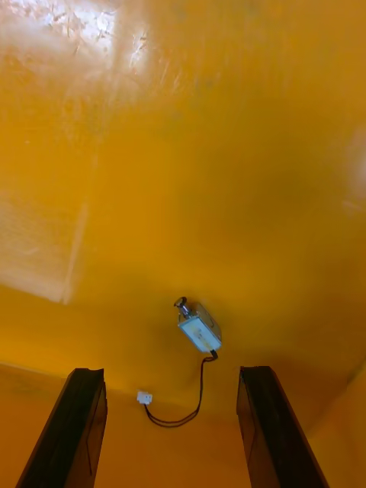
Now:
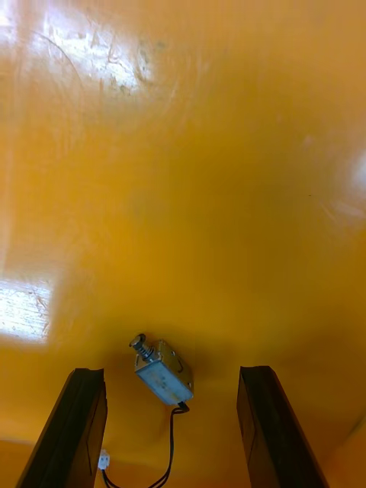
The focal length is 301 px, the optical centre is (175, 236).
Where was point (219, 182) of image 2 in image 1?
[249, 182]
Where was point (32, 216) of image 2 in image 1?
[107, 205]
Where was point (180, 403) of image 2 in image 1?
[212, 351]
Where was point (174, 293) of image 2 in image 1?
[210, 266]
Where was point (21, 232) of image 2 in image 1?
[98, 217]
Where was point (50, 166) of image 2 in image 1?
[124, 169]
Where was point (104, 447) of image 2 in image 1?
[146, 389]
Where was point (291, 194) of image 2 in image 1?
[303, 192]
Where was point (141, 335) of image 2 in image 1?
[183, 298]
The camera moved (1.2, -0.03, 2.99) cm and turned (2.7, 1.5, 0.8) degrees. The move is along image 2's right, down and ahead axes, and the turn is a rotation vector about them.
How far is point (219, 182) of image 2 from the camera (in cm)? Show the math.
Match in image 1: (249, 182)
Lens distortion: small
With the camera's turn undone = (249, 182) rotated by (-2.7, -1.5, -0.8) degrees = (240, 196)
Parallax in x = 240 - 219 = 21 px
Pixels from centre = 240 - 175 = 65 px
Depth = (focal length * move right - pixels from centre * move ahead) / parallax = (301 * 1.2 - 65 * 2.99) / 21 = (361.2 - 194.35) / 21 = 166.85 / 21 = 7.9 cm
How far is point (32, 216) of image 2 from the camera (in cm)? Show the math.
Match in image 1: (107, 205)
Lens distortion: small
With the camera's turn undone = (107, 205) rotated by (-2.7, -1.5, -0.8) degrees = (99, 220)
Parallax in x = 99 - 32 = 67 px
Pixels from centre = 99 - 175 = -76 px
Depth = (focal length * move right - pixels from centre * move ahead) / parallax = (301 * 1.2 - (-76) * 2.99) / 67 = (361.2 - (-227.24)) / 67 = 588.44 / 67 = 8.8 cm
